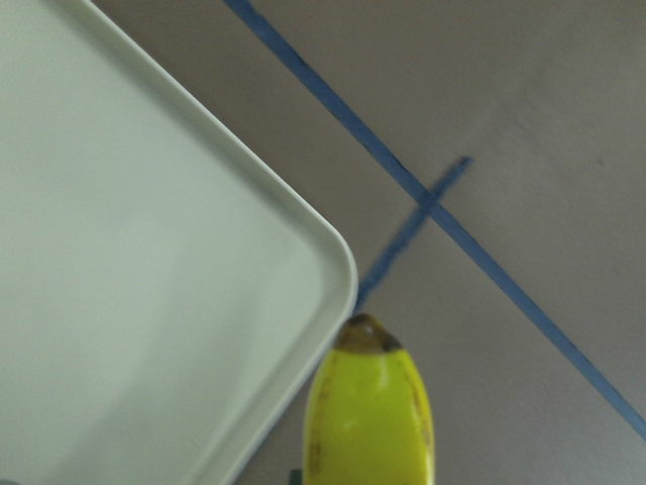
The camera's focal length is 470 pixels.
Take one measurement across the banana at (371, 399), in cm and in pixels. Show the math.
Real size ~ 3.1 cm
Endpoints: (308, 399), (427, 399)
Apparent size = 427 - 308 = 119 px
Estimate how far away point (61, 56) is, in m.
0.21
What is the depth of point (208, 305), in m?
0.23
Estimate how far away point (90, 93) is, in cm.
21.4
